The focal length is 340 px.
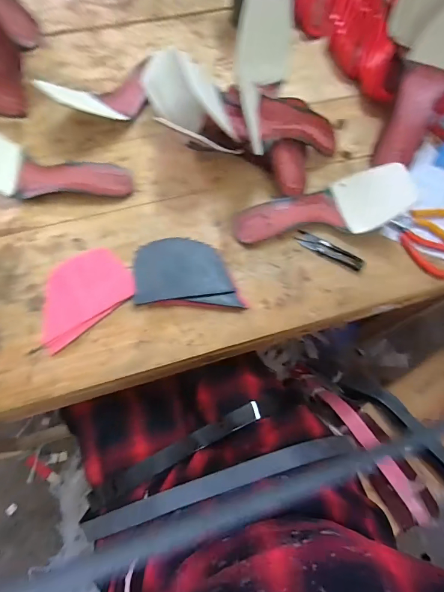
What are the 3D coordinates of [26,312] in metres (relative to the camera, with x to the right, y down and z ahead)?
(-0.254, 0.023, 0.446)

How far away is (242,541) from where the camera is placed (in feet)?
0.982

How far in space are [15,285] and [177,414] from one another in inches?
11.47

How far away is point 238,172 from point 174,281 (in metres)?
0.211

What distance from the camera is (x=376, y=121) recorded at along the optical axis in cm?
59.2

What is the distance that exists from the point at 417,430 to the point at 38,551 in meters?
1.043

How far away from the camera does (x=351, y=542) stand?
23.0 centimetres

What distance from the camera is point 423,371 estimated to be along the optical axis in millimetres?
650

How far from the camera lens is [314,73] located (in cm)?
63.3

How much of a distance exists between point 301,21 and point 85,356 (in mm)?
681

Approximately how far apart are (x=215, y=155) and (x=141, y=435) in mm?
437

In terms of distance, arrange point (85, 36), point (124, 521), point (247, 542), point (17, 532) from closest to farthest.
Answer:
1. point (247, 542)
2. point (124, 521)
3. point (85, 36)
4. point (17, 532)

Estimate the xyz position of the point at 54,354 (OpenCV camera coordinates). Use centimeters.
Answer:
(-21.0, 7.4, 42.6)

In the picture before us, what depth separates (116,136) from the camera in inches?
21.76

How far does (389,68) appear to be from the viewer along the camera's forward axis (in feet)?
1.859

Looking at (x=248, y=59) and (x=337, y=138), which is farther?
(x=337, y=138)

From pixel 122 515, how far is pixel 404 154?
2.139 feet

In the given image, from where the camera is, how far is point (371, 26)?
23.42 inches

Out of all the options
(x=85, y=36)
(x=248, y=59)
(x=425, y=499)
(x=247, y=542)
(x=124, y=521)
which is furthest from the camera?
(x=85, y=36)

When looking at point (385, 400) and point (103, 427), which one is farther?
point (385, 400)

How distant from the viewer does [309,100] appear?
0.610 m

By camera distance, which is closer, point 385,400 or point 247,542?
point 247,542

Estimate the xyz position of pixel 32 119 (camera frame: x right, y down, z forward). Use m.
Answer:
(-0.297, -0.274, 0.564)
